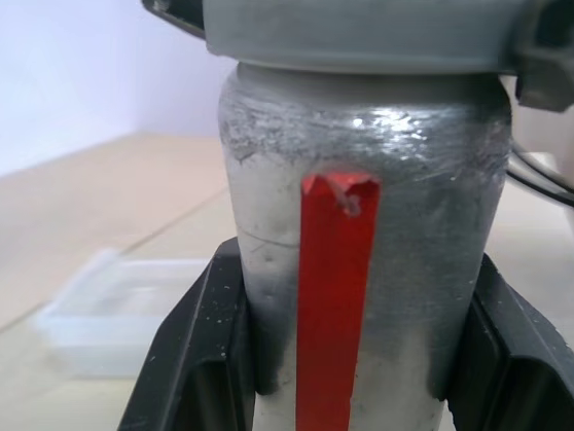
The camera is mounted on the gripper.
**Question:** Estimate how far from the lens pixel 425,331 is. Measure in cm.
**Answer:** about 6.3cm

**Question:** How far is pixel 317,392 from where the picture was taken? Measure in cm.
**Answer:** about 6.7cm

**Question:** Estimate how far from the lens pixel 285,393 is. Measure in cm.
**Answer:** about 7.3cm

